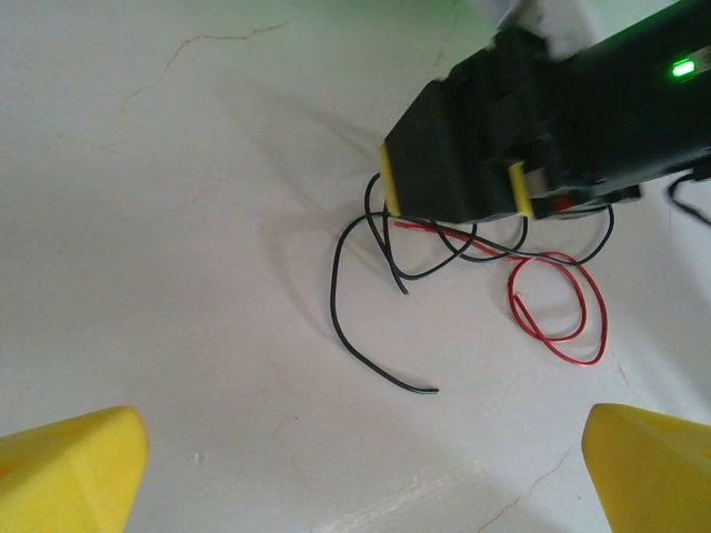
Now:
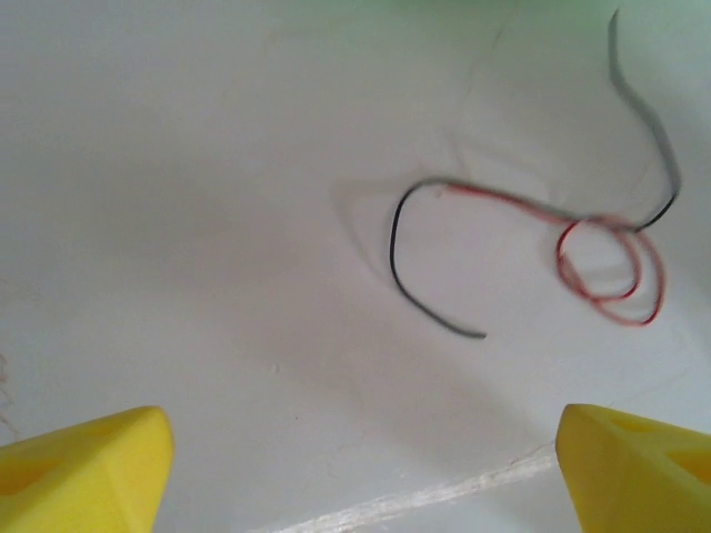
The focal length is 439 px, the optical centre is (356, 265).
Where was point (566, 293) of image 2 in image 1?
[518, 336]
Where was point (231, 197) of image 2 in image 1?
[131, 237]
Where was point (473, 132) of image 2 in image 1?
hidden
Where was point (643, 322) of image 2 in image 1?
[592, 360]
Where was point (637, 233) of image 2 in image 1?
[579, 268]
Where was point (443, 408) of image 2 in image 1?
[399, 480]
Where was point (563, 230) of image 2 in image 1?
[513, 268]
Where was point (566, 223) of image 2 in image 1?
[515, 260]
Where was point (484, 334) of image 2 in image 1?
[437, 388]
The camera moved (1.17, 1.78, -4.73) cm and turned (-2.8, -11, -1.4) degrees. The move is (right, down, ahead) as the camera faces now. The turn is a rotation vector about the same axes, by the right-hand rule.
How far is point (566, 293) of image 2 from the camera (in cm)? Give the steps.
Same point in image 1: (518, 336)
Lens distortion: small
With the camera's turn undone = (518, 336) rotated by (2.8, 11, 1.4) degrees = (619, 325)
Parallax in x = 619 - 566 = 53 px
Pixels from centre = 619 - 356 = 263 px
Depth = (focal length * move right - pixels from centre * move ahead) / parallax = (439 * 1.17 - 263 * (-4.73)) / 53 = (513.63 - (-1243.99)) / 53 = 1757.62 / 53 = 33.2 cm
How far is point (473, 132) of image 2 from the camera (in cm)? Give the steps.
Same point in image 1: hidden, so can't triangulate
Depth ~ 34.2 cm
